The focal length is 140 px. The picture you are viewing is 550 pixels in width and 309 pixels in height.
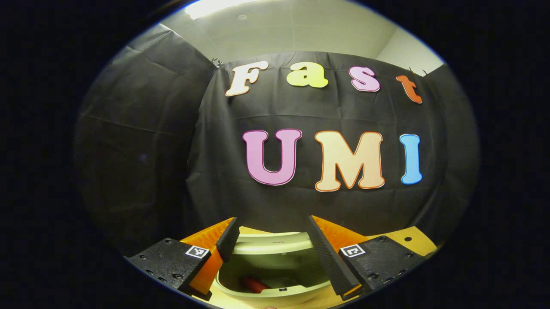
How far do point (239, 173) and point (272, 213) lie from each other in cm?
30.3

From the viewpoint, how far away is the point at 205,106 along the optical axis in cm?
75.8

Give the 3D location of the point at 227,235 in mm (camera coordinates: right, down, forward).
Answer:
(-42, 81, 100)

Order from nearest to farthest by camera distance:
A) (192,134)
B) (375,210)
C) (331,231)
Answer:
(331,231), (375,210), (192,134)

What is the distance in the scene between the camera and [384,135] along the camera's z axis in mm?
505

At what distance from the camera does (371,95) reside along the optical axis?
53.6cm

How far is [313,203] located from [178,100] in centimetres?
93.6

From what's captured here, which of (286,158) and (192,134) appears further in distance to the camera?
(192,134)

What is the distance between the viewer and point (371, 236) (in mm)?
492

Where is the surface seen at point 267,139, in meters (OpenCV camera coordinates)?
(-0.037, -0.095, 0.653)

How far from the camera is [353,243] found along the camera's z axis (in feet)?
0.23

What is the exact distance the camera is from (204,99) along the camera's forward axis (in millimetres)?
754

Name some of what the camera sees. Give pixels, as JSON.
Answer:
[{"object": "red pop can", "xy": [253, 284]}]

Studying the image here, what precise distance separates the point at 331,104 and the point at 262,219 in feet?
2.61

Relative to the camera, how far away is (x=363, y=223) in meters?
0.52

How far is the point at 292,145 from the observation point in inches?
24.16

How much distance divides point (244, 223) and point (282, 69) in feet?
3.64

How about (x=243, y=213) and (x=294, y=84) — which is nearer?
(x=294, y=84)
